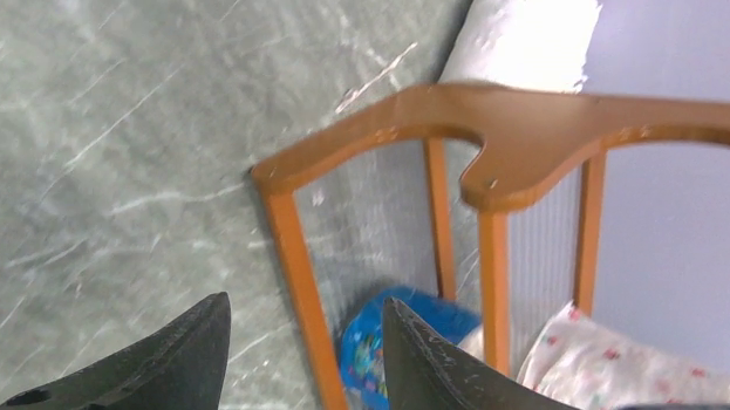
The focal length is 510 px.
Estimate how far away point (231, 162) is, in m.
0.331
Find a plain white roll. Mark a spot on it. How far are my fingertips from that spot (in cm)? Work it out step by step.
Where the fingertips would meet: pixel (304, 306), depth ~ 14.9 cm
Plain white roll: pixel (522, 45), depth ~ 37.9 cm
Forward = object depth - fingertip depth = 37.9 - 14.9 = 23.0 cm
Right of the fingertips ~ 15.4 cm
Down from the fingertips ~ -17.0 cm
Straight-line distance = sqrt(forward**2 + right**2 + down**2) = sqrt(23.0**2 + 15.4**2 + (-17.0)**2) = 32.5 cm
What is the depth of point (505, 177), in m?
0.252
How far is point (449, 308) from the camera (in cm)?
44.3
